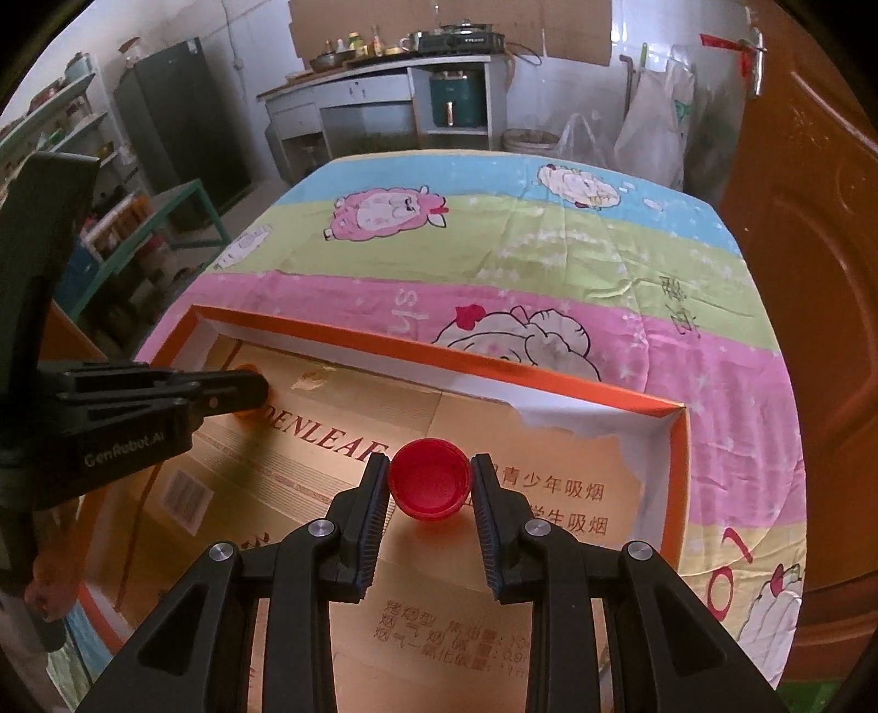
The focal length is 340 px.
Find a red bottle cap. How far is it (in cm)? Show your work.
Position in the image: (428, 476)
Endpoints: (429, 438), (429, 520)
Span in pixels = 520 - 438 = 82 px
Real span: about 2.9 cm
Depth = focal length * real span / span in pixels = 340 * 2.9 / 82 = 12.0 cm
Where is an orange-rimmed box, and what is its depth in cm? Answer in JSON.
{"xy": [598, 456], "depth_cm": 13.6}
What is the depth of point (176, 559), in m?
0.120
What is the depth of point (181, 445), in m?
0.092
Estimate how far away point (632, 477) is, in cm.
12.7
